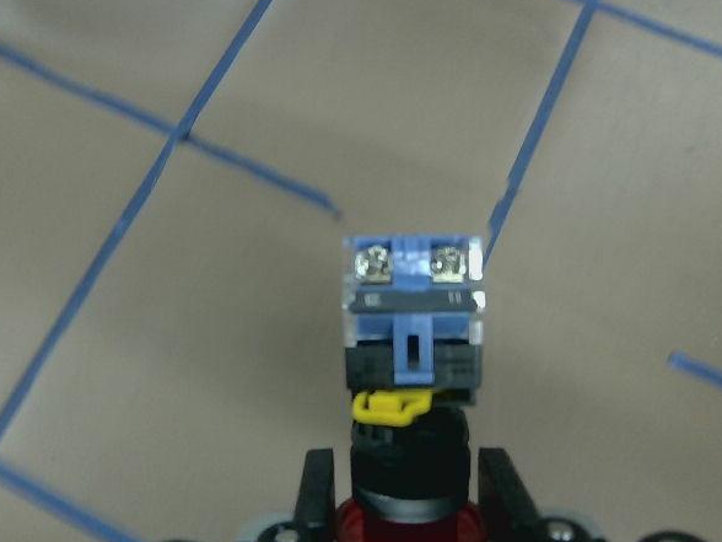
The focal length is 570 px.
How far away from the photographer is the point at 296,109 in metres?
0.432

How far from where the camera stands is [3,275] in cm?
39.0

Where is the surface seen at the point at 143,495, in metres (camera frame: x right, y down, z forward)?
(-0.133, 0.138, 0.346)

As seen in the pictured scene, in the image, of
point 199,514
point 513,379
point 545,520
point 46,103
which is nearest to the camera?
point 545,520

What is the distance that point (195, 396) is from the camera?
36.5cm

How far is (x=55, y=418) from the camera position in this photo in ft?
1.183

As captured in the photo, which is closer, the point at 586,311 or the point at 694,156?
the point at 586,311

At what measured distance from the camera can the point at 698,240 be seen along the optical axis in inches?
15.72

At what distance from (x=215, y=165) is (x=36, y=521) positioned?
0.258 meters

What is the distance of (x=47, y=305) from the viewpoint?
384mm

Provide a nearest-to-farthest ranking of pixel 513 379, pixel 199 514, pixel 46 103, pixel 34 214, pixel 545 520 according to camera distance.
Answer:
pixel 545 520 < pixel 199 514 < pixel 513 379 < pixel 34 214 < pixel 46 103

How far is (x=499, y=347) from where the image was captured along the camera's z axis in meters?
0.375

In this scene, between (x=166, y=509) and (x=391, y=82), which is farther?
(x=391, y=82)

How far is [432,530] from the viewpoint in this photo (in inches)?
5.02

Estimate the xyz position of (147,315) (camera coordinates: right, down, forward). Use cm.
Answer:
(-14.3, 3.0, 38.2)

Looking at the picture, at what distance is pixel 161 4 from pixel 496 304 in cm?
35.7

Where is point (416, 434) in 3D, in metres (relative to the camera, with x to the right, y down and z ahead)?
(0.012, 0.036, 0.125)

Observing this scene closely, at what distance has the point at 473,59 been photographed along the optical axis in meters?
0.445

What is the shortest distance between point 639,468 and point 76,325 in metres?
0.373

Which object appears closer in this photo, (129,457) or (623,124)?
(129,457)

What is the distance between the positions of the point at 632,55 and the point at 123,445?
465mm

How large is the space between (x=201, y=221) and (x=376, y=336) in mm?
306

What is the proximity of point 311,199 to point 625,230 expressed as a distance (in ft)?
0.732
